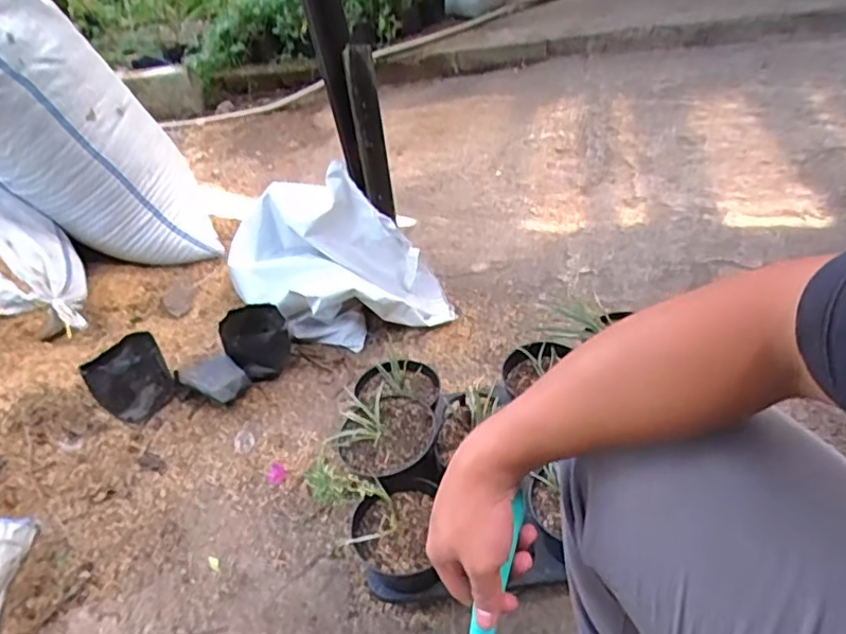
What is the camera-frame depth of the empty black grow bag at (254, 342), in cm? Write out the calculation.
Opposite edges: (254, 304), (254, 381)
Physical size across the view ≈ 13.6 cm
Size in the image = 381 - 304 = 77 px
Focal length ≈ 620 px
Distance from the camera = focal length * physical size / size in the image = 620 * 13.6 / 77 = 109.5 cm
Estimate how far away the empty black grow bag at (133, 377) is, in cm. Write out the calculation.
Opposite edges: (96, 401), (163, 357)
Physical size across the view ≈ 13.5 cm
Size in the image = sqrt((163 - 96)^2 + (401 - 357)^2) = 80 px
Distance from the camera = focal length * physical size / size in the image = 620 * 13.5 / 80 = 104.6 cm
